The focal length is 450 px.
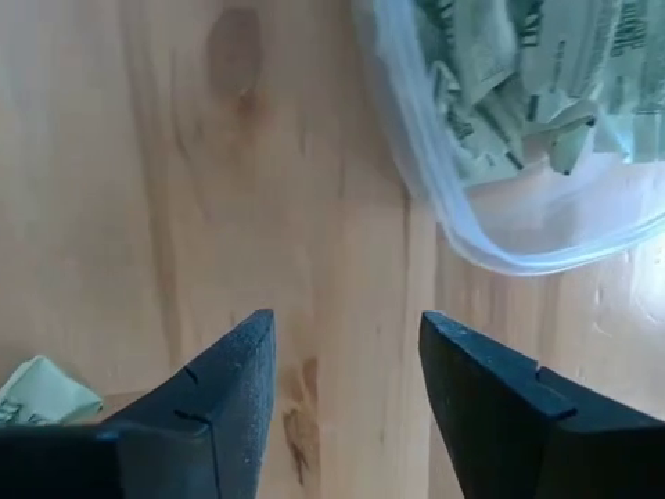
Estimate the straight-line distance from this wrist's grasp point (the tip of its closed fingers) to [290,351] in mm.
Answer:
50

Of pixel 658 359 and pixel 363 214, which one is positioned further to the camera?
pixel 658 359

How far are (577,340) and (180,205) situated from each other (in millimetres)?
162

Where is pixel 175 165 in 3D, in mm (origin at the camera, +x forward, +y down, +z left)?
(131, -25, 47)

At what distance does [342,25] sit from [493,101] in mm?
50

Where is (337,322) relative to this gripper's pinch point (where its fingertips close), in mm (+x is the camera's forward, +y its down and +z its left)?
(46, 6, 3)

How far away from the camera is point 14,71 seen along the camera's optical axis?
4.53 inches

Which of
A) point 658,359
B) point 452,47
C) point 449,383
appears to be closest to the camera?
point 449,383

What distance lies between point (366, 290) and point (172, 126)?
0.082 metres

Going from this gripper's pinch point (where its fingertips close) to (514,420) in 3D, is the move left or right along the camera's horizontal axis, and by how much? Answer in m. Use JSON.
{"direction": "right", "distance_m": 0.022}

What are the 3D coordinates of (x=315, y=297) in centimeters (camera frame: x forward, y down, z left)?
(15.2, 1.6, 0.6)

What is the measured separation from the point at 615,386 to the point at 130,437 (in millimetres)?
216

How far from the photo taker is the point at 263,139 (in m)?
0.137

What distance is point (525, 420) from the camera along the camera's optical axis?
0.212 feet

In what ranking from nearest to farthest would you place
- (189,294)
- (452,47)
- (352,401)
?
(452,47) < (189,294) < (352,401)

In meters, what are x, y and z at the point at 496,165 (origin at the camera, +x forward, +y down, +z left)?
(0.137, -0.025, -0.049)

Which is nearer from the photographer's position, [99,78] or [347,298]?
[99,78]

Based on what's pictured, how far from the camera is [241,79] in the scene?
0.431ft

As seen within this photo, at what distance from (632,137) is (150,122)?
0.431 feet

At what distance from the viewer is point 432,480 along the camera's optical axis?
0.596ft

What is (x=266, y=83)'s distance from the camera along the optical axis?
134 mm

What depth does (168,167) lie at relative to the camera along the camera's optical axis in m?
0.131

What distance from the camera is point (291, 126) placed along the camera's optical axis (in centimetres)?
13.8

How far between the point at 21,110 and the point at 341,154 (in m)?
0.092

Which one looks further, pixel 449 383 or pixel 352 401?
pixel 352 401

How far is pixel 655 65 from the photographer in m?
0.116

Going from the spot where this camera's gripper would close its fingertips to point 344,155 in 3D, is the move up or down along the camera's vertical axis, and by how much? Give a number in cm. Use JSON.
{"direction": "up", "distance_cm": 4.9}
